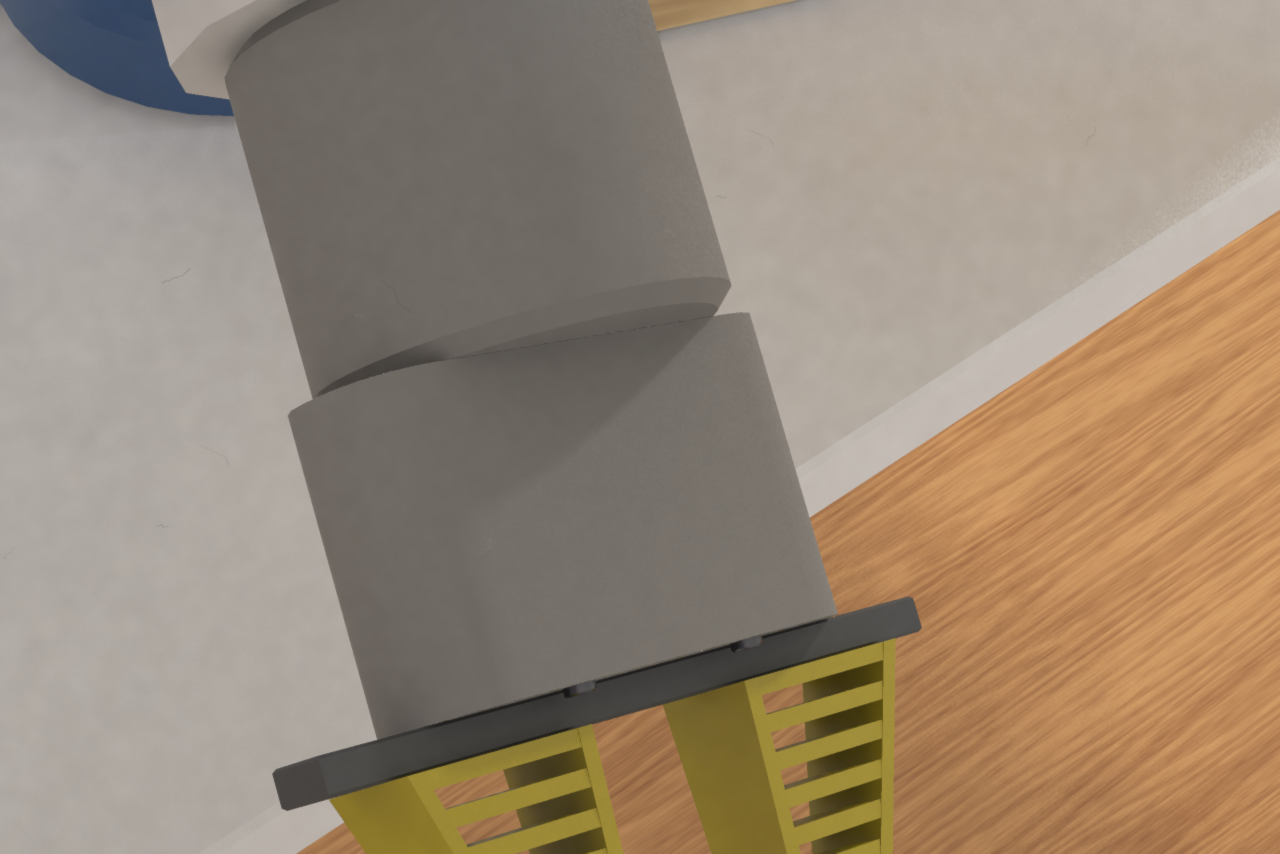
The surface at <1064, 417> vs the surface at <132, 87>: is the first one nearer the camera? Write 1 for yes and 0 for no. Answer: 0
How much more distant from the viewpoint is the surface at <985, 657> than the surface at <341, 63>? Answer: 1133 millimeters.
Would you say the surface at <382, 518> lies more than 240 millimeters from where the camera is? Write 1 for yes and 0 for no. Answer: 1
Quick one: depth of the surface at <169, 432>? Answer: Its depth is about 748 millimeters.
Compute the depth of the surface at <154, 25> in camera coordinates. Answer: Maybe 777 millimeters.
